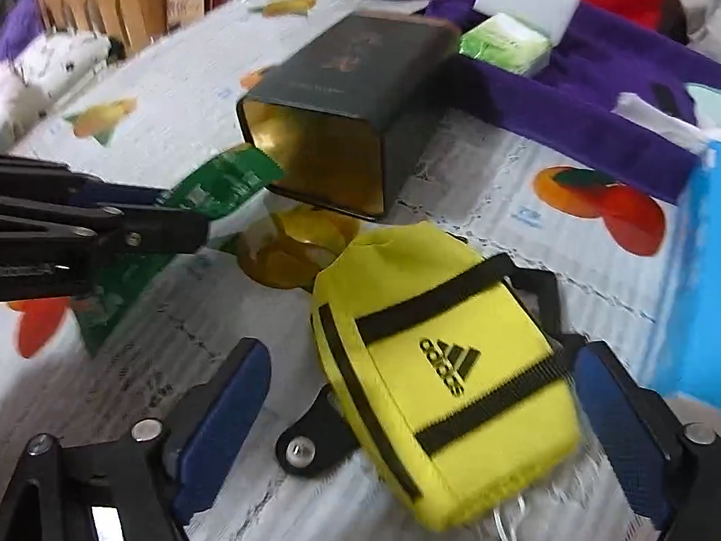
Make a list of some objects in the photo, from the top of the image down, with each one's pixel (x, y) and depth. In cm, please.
1. black tin box: [348, 117], 17.0 cm
2. yellow mini backpack: [442, 361], 14.3 cm

